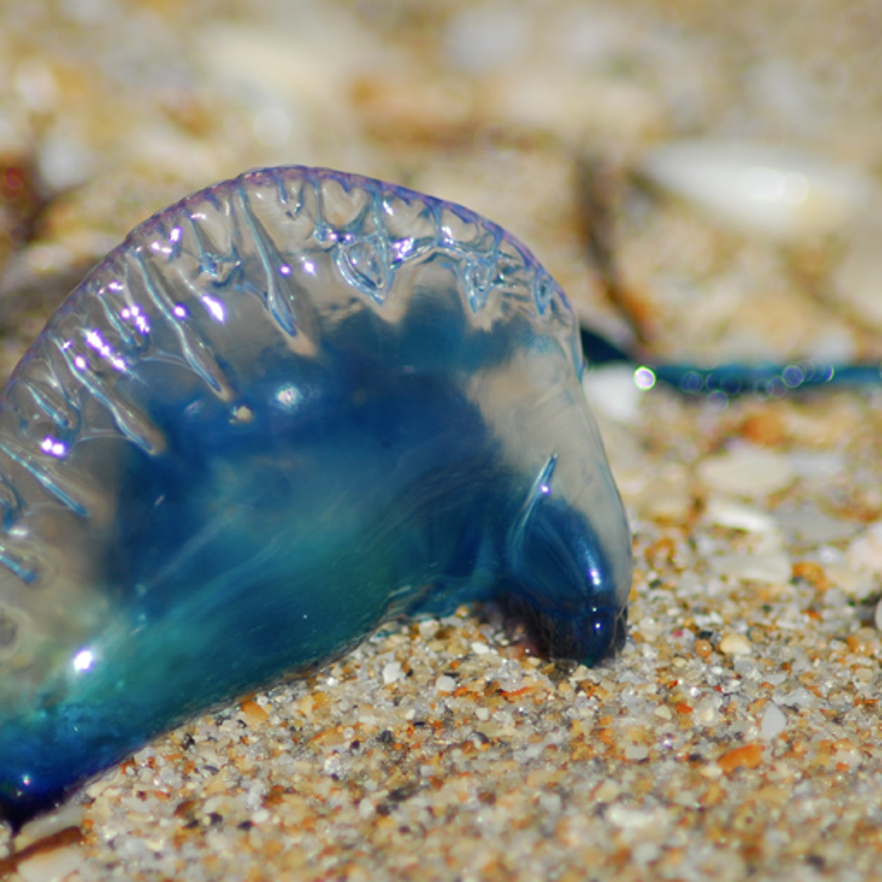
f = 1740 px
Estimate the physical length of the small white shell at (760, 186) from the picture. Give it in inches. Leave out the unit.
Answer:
0.9
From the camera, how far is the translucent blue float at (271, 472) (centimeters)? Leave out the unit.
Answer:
11.6
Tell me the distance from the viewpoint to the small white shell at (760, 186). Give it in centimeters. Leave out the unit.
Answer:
17.6
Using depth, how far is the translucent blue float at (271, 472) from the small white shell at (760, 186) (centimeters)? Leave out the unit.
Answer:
8.0
